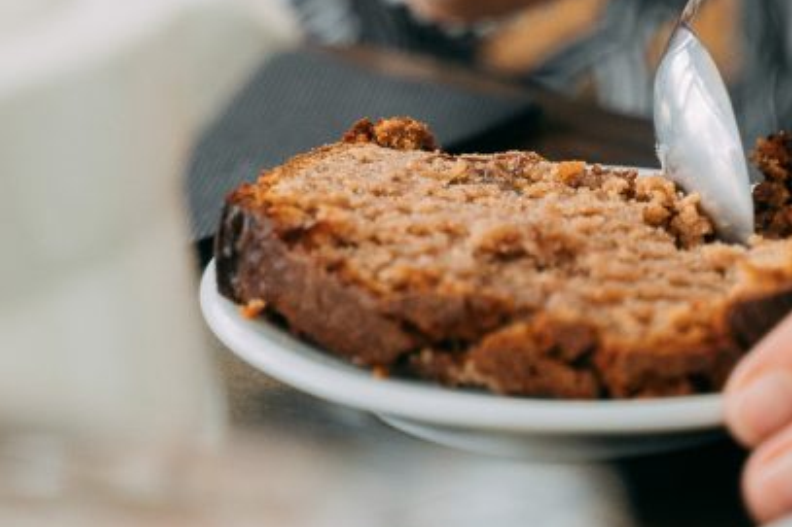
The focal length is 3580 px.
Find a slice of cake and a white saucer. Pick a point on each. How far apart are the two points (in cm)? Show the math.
Slice of cake: pixel (520, 263), depth ≈ 68.8 cm
White saucer: pixel (462, 409), depth ≈ 65.5 cm
Difference in the image plane ≈ 2.6 cm
Depth difference = 68.8 − 65.5 = 3.3 cm
Distance = √(difference in the image plane² + depth difference²) = √(2.6² + 3.3²) = 4.2 cm
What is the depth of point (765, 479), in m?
0.64
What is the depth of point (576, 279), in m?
0.68
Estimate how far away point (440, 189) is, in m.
0.72
